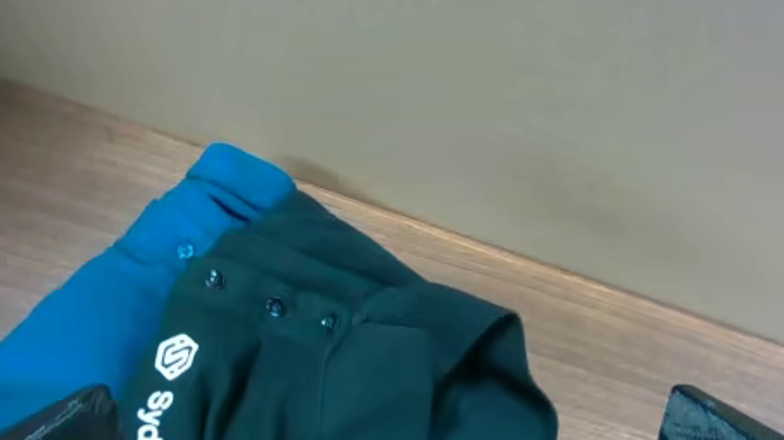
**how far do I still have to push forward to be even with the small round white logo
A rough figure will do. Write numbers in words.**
Sixteen centimetres

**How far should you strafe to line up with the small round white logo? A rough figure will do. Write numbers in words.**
Left twelve centimetres

